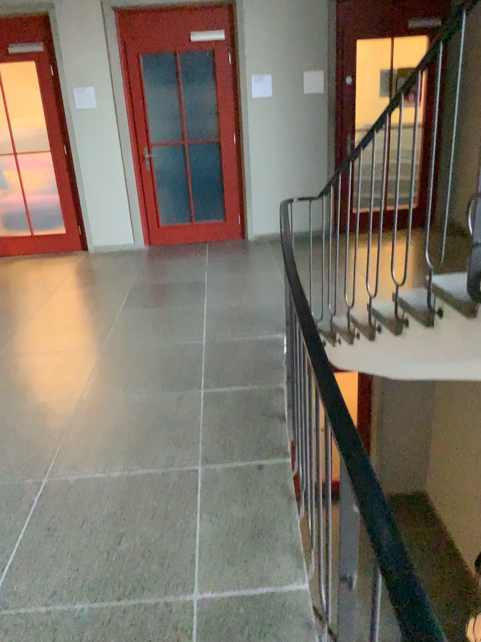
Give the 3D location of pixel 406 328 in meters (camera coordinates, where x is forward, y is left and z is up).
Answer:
(2.45, -0.77, -0.07)

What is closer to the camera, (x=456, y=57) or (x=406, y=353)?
(x=456, y=57)

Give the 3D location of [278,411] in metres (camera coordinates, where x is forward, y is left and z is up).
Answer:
(2.81, -0.20, -0.51)

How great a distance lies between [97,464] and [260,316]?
1.93m

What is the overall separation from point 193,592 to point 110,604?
10.8 inches

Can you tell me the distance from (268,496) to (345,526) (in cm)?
110

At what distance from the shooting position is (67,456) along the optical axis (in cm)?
254

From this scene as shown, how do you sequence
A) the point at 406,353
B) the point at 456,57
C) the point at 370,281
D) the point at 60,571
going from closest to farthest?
the point at 456,57, the point at 60,571, the point at 406,353, the point at 370,281

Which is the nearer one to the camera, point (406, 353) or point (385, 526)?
point (385, 526)

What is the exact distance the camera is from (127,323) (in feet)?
13.4

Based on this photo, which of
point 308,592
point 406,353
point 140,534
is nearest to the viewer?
point 308,592

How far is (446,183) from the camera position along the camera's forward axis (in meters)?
1.90

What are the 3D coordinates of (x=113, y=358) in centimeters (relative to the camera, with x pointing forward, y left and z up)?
(353, 84, -30)

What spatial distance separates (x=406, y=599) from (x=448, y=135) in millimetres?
1597

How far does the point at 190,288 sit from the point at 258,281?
0.62 m

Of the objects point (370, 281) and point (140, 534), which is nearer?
point (140, 534)

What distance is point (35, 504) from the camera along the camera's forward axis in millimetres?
2236

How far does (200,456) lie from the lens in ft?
8.18

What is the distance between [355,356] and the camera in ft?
9.30

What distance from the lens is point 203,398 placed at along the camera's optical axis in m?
2.99

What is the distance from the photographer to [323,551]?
140 cm

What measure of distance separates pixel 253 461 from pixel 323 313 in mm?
1316

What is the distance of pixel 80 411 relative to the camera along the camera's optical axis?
2.93 meters
